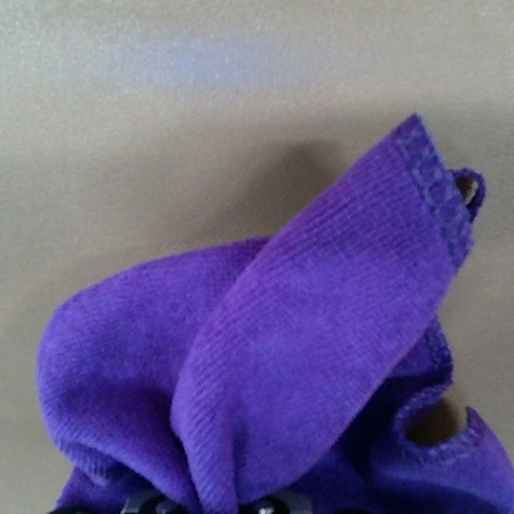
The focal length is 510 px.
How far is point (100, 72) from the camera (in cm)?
12.1
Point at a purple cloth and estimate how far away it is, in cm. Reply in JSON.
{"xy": [224, 376], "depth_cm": 11.2}
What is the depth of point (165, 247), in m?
0.14
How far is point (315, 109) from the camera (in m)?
0.12
